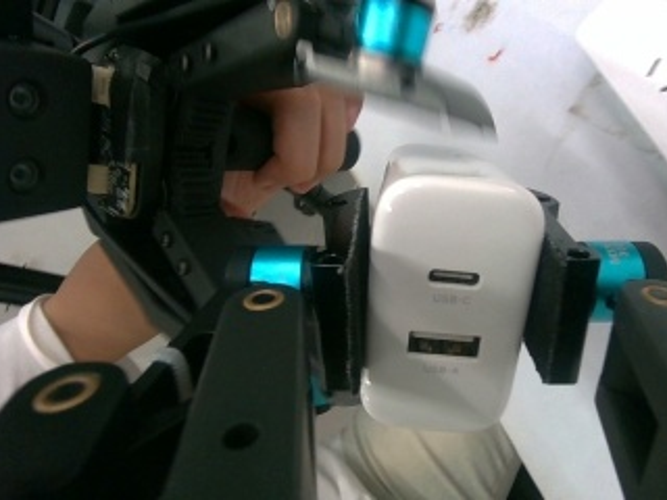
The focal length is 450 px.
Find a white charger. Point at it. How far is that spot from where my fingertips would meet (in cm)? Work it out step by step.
Where the fingertips would meet: at (435, 275), depth ~ 11.2 cm
White charger: at (457, 219), depth ~ 8.5 cm
Forward = object depth - fingertip depth = 8.5 - 11.2 = -2.7 cm
Right of the fingertips ~ 0.2 cm
Down from the fingertips ~ -1.2 cm
Distance = sqrt(forward**2 + right**2 + down**2) = sqrt((-2.7)**2 + 0.2**2 + (-1.2)**2) = 3.0 cm
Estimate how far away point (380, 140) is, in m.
0.41
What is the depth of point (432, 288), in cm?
8.9
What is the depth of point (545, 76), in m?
0.27
